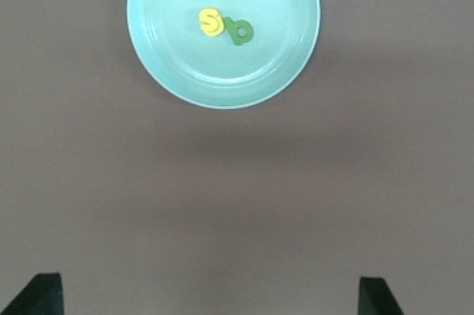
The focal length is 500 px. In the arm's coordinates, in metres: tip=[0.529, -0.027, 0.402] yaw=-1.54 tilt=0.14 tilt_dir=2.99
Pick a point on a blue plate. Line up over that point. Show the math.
Blue plate: at (224, 7)
Going straight down, the gripper lands at: (244, 69)
Offset right in the picture ~ -0.021 m
Offset up in the picture ~ 0.068 m
Picture right, in the arm's axes = (cos(yaw), sin(yaw)) = (cos(-1.54), sin(-1.54)) = (0.031, -1.000)
Picture up, in the arm's axes = (-sin(yaw), cos(yaw)) = (1.000, 0.031)
Move = offset right * picture right + offset up * picture up = -0.021 * (0.031, -1.000) + 0.068 * (1.000, 0.031) = (0.067, 0.023) m
Goal = tip + move = (0.529, -0.027) + (0.067, 0.023) = (0.596, -0.004) m
Length of the move = sqrt(0.067**2 + 0.023**2) = 0.071 m
Lined up already (within 0.02 m)? 0.071 >= 0.02, so no
